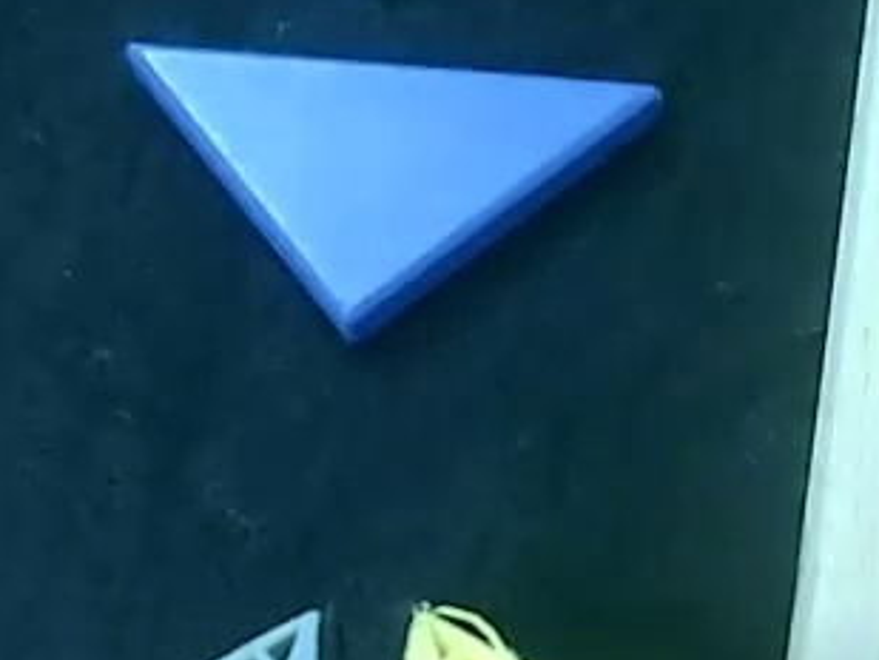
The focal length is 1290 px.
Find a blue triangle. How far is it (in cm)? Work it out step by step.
Position in the image: (379, 172)
Edges: (373, 330), (394, 66)
Size in the image = √((394 - 373)² + (330 - 66)²) = 265 px
Actual size ≈ 3.2 cm
Distance = focal length · actual size / size in the image = 1290 · 3.2 / 265 = 15.6 cm
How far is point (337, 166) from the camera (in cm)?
15.2
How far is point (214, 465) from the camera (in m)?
0.154
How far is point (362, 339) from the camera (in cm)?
15.6
